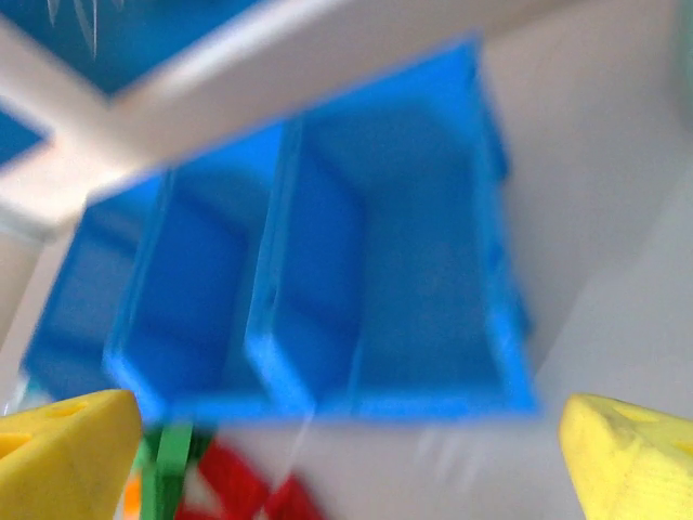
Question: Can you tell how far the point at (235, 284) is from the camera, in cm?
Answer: around 46.2 centimetres

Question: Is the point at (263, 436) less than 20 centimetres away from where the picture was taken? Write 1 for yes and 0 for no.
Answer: 0

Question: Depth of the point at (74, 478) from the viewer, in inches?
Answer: around 2.9 inches

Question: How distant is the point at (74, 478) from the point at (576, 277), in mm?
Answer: around 305 millimetres

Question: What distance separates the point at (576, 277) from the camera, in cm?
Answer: around 29.4 centimetres

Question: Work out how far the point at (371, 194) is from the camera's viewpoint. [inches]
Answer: around 16.2 inches

